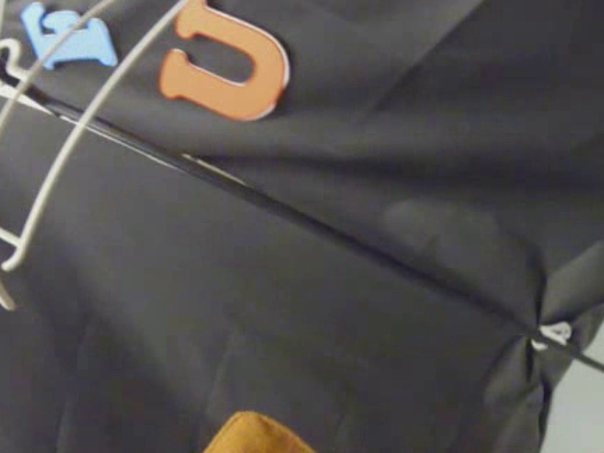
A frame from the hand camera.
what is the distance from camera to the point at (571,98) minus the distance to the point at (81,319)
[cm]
Something like -38.9 centimetres.

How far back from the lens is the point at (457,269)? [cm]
Looks like 94.4 centimetres.

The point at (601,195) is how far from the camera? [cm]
Around 76.6 centimetres.

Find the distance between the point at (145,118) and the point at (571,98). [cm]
I'd say 89.7 centimetres.

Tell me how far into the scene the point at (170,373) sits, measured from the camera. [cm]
Its depth is about 105.3 centimetres.

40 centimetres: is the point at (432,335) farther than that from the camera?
yes

